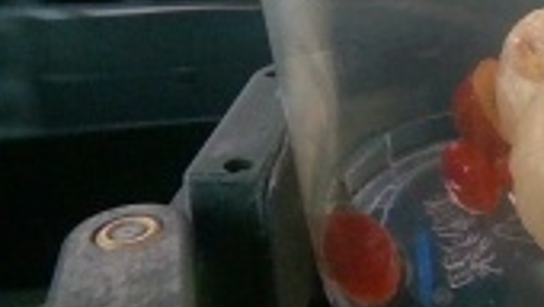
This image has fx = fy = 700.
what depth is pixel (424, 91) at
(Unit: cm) About 6.6 cm.
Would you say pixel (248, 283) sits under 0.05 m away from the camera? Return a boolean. False
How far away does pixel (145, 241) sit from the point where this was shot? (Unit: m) About 0.075 m.
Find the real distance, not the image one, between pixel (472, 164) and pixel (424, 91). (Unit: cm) About 1.0 cm.
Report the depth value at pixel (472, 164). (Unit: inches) About 2.7 in.
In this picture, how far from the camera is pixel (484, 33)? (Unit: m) About 0.060 m.
